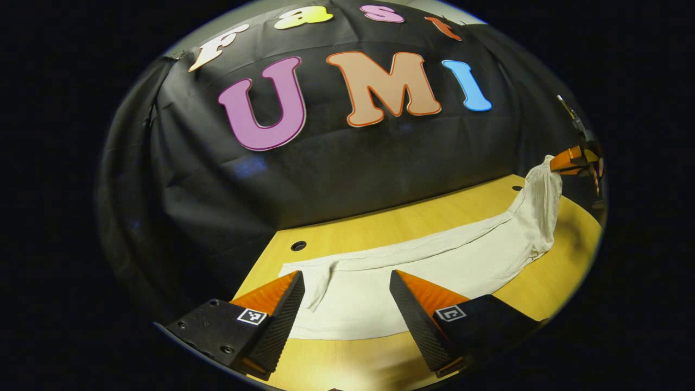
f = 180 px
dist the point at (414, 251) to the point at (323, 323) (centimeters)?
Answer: Straight line: 25.2 cm.
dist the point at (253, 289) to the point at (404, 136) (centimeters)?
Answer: Straight line: 64.3 cm.
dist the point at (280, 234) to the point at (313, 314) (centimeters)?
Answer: Straight line: 41.5 cm.
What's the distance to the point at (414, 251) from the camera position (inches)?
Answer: I'd say 13.8 in.
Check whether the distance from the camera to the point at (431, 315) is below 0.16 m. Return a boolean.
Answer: True
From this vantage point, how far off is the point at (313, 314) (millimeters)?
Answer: Somewhere near 240 mm.
